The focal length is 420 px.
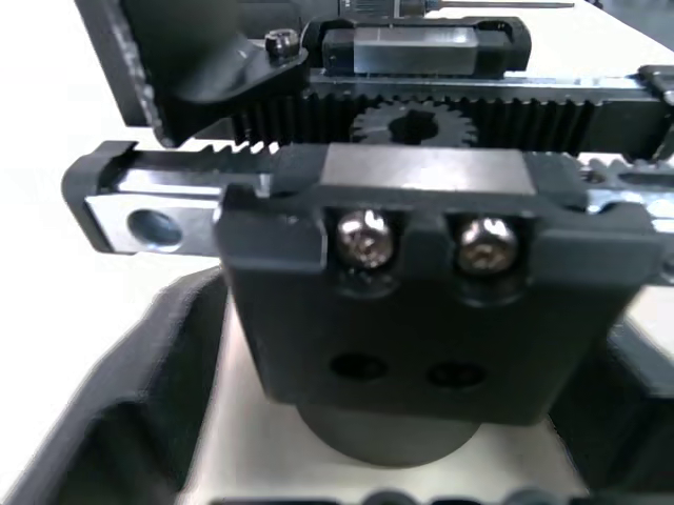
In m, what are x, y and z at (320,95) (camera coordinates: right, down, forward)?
(-0.002, -0.025, 0.067)

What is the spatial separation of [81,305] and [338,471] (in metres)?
0.078

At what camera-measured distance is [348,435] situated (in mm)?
81

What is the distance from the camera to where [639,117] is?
0.064 m

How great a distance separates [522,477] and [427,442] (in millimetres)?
19

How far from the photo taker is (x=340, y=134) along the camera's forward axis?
6.9cm

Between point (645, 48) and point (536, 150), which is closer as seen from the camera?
point (536, 150)

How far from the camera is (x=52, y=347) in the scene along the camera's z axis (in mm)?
98

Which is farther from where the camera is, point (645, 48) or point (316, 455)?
point (645, 48)

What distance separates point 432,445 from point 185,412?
0.153ft

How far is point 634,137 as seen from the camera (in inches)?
2.66

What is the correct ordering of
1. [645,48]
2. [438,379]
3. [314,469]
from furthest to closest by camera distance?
[645,48], [314,469], [438,379]

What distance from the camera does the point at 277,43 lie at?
0.064 meters

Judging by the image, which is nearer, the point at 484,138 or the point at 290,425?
the point at 484,138

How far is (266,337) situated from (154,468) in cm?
2.8

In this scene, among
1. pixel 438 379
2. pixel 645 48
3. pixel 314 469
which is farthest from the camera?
pixel 645 48

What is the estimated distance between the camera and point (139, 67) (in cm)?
5.4

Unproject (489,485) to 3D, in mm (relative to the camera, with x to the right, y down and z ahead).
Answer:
(29, 44, 76)

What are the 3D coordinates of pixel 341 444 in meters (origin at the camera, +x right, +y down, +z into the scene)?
(0.001, 0.039, 0.082)

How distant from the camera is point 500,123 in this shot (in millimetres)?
65

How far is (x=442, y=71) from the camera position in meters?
0.069

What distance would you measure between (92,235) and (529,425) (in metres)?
0.073
